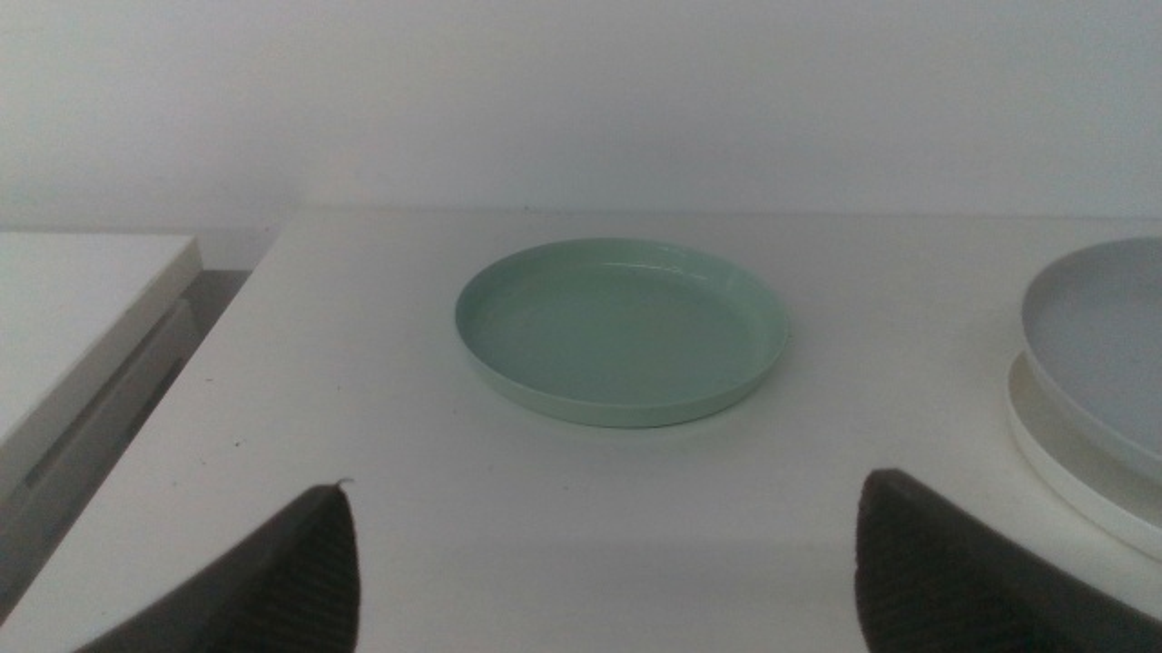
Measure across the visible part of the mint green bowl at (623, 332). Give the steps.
Real size ≈ 18.2 cm
Edges: (460, 333), (787, 333)
Size in the image = 787 - 460 = 327 px
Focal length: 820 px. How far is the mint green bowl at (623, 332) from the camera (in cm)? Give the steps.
Distance = focal length × real size / size in the image = 820 × 18.2 / 327 = 45.6 cm
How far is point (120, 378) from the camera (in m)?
0.478
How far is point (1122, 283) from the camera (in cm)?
50.6
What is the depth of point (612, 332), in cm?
47.7
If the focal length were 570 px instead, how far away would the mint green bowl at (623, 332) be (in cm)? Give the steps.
Distance = focal length × real size / size in the image = 570 × 18.2 / 327 = 31.7 cm
